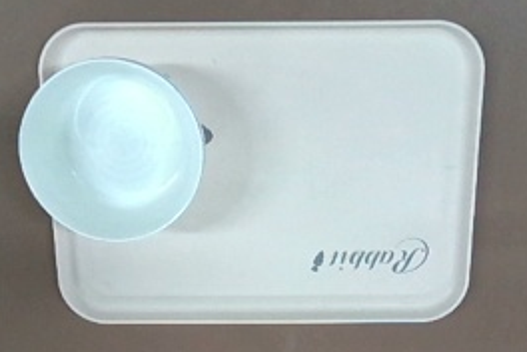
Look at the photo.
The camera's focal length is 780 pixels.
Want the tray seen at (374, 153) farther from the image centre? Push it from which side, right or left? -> Left
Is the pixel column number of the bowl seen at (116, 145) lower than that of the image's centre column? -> Yes
